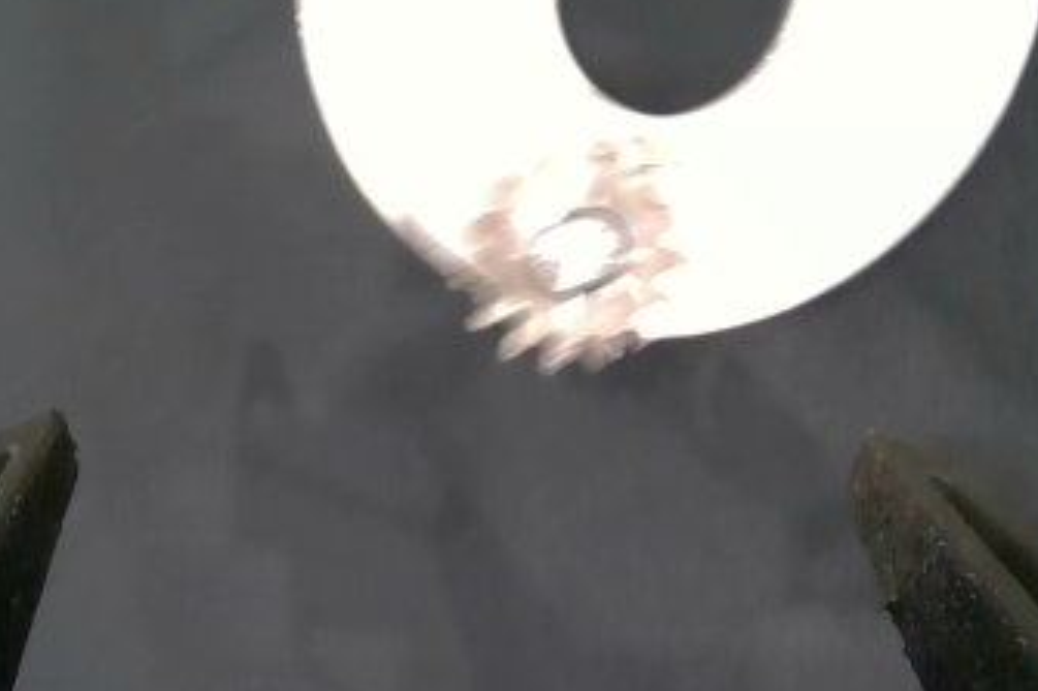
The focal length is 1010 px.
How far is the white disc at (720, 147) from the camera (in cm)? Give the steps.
Real size ≈ 13.1 cm
Opposite edges: (336, 147), (980, 147)
Size in the image = 980 - 336 = 644 px
Depth = focal length * real size / size in the image = 1010 * 13.1 / 644 = 20.5 cm
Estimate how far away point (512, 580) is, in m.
0.240
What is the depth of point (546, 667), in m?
0.246
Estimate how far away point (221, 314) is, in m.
0.226
